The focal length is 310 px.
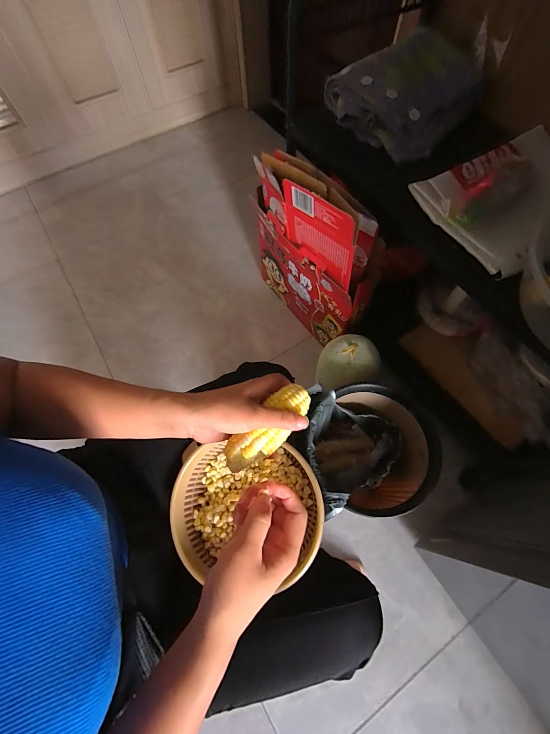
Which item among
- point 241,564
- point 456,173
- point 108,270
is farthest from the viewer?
point 108,270

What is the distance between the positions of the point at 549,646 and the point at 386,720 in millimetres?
370

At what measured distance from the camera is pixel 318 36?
0.723 m

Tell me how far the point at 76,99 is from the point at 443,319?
1.672 metres

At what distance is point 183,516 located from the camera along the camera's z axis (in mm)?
442

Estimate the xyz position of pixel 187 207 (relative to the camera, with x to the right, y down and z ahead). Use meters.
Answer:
(-0.357, -0.652, 1.251)

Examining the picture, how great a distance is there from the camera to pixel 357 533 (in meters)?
0.779

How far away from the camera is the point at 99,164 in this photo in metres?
1.485

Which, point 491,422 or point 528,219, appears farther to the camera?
point 491,422

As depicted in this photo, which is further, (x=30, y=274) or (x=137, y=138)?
(x=137, y=138)

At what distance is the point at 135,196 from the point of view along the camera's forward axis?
4.246 ft

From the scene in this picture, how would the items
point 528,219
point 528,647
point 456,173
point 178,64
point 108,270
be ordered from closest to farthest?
point 528,219, point 456,173, point 528,647, point 108,270, point 178,64

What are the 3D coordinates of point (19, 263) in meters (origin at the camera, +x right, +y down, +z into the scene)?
(-0.992, -0.399, 1.188)

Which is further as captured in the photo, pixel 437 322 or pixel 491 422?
pixel 437 322

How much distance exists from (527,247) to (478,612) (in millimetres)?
777

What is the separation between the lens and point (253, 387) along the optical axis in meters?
0.315

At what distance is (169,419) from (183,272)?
963 mm

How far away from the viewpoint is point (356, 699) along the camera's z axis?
63.9 cm

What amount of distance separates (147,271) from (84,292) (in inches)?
9.01

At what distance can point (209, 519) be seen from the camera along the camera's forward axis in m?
0.458

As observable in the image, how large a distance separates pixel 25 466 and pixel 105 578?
3.91 inches

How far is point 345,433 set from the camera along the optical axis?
2.481 feet

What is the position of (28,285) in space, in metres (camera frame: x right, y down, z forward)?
(-0.923, -0.305, 1.146)
